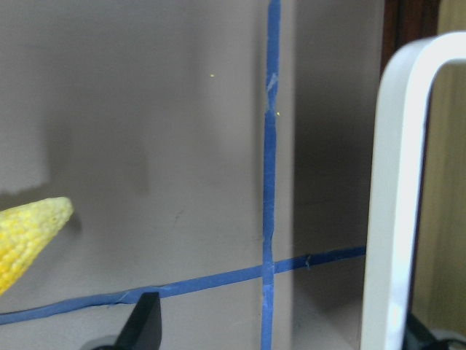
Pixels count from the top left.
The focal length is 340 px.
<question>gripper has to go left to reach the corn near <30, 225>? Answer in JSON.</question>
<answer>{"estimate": true}</answer>
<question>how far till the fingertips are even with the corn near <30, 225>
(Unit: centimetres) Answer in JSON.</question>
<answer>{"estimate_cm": 1.3}</answer>
